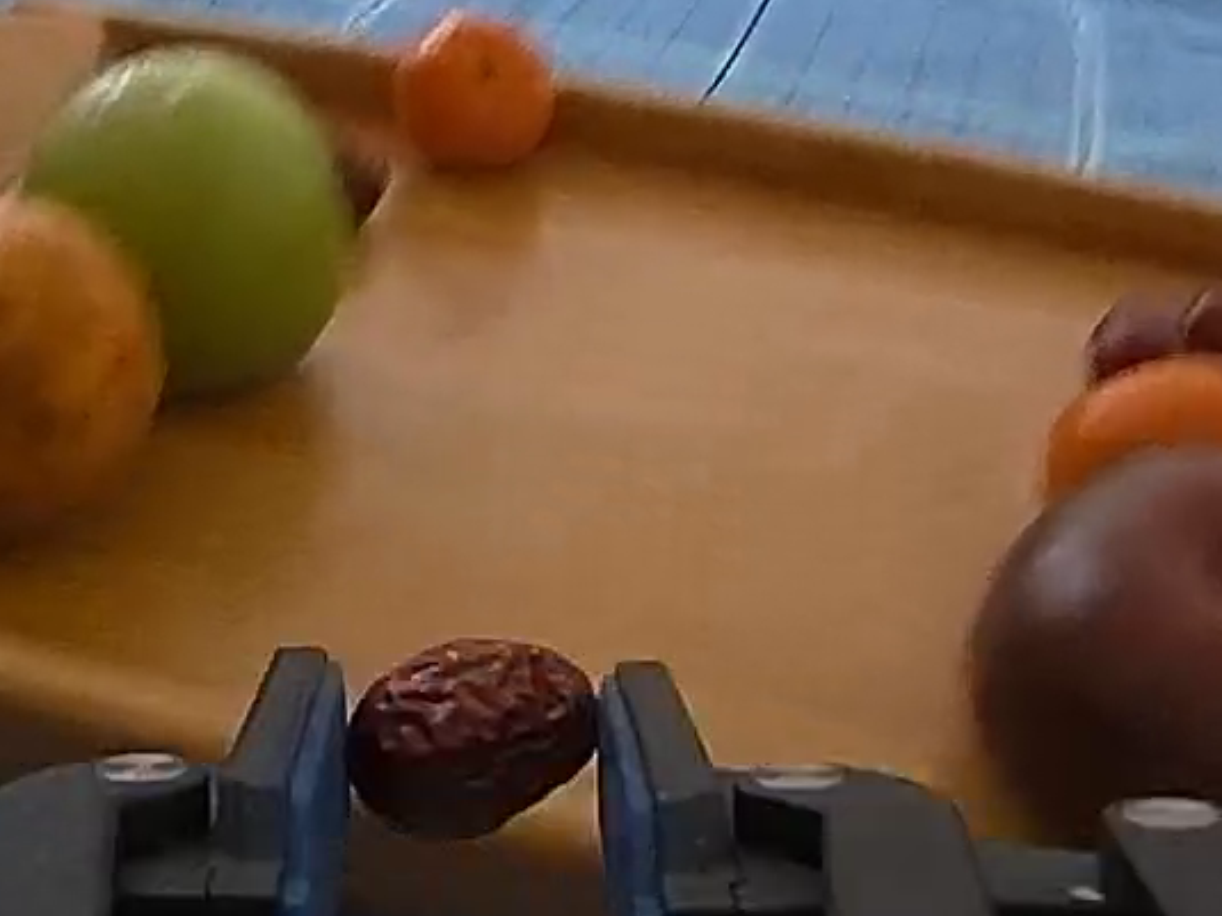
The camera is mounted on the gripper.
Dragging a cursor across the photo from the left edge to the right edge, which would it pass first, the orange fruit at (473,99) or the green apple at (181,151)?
The green apple.
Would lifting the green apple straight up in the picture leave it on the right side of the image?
No.
